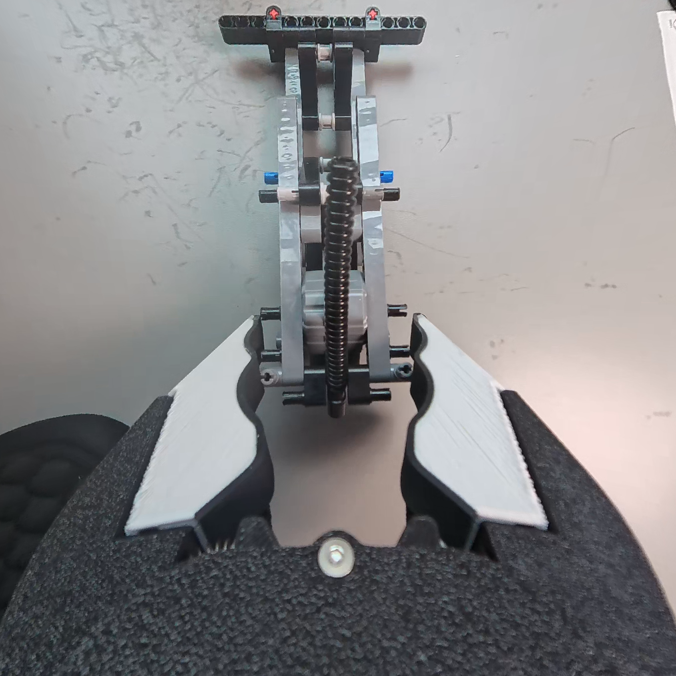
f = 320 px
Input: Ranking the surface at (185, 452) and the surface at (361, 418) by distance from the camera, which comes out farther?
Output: surface at (361, 418)
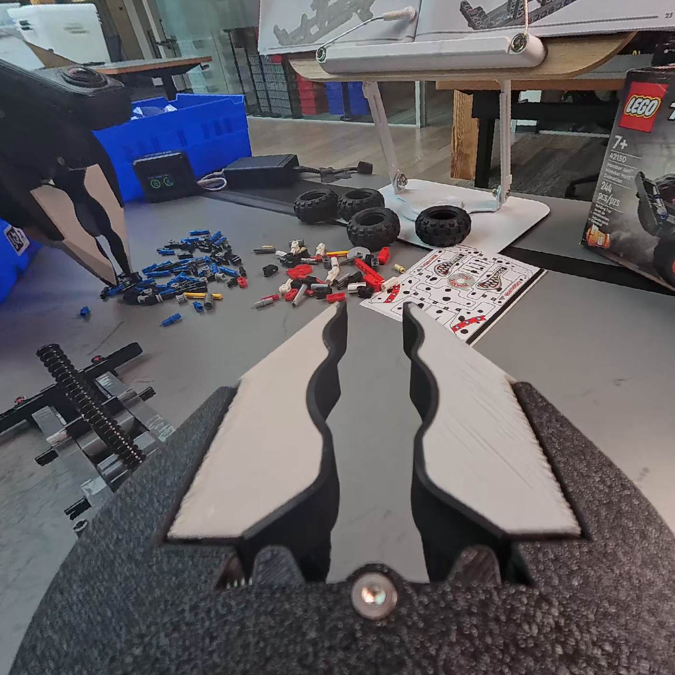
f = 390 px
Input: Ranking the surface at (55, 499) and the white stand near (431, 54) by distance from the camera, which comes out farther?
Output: white stand near (431, 54)
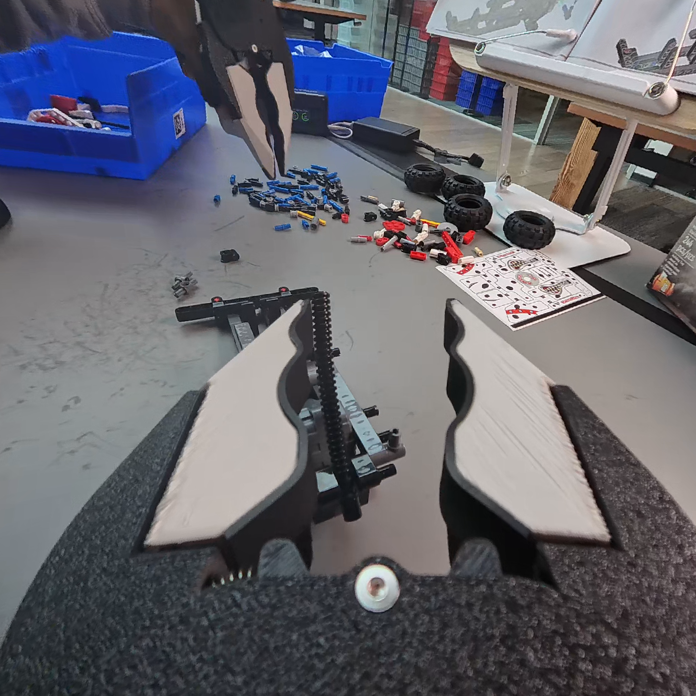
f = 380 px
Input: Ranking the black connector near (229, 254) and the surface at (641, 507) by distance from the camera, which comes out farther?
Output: black connector near (229, 254)
